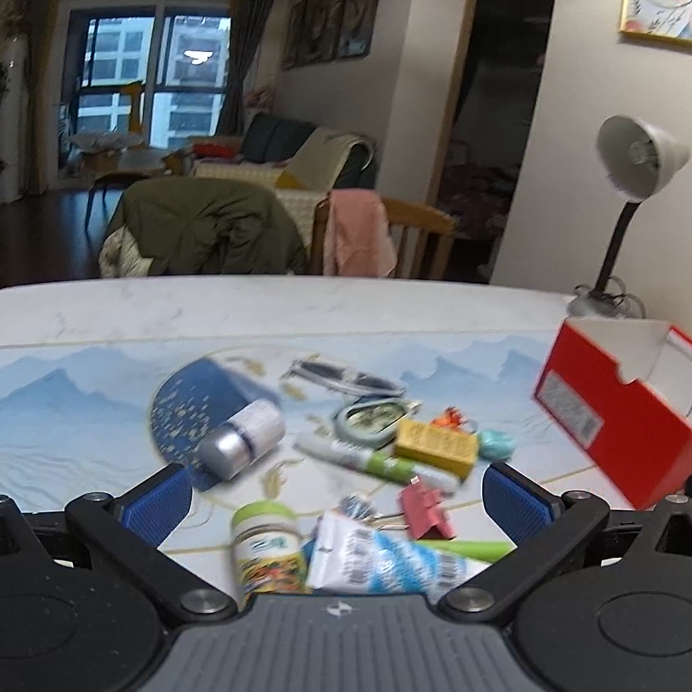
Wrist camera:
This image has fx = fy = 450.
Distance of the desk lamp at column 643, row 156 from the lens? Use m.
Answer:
0.559
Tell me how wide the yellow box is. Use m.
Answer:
0.035
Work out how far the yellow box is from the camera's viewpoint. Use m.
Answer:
0.384
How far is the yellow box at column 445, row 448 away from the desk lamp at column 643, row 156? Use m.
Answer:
0.600
